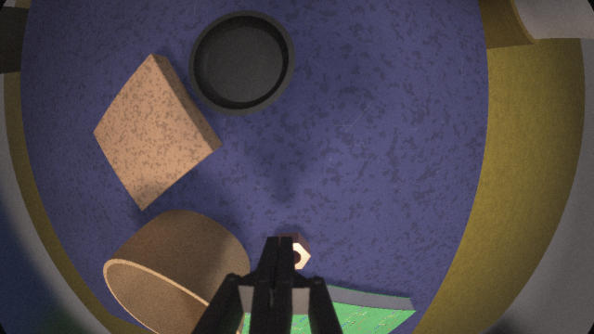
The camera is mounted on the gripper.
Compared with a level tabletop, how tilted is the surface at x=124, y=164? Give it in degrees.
0

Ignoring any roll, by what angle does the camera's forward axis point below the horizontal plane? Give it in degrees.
72

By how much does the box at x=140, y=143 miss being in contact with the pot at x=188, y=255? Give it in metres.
0.012

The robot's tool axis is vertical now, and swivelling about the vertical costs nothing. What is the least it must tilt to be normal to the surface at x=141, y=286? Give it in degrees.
88

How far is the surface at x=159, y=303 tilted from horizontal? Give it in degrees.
88

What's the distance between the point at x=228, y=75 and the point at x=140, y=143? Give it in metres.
0.089

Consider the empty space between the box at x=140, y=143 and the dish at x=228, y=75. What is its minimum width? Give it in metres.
0.010

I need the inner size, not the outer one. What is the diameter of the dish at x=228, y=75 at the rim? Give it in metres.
0.068

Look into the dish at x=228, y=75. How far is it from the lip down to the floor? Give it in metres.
0.013

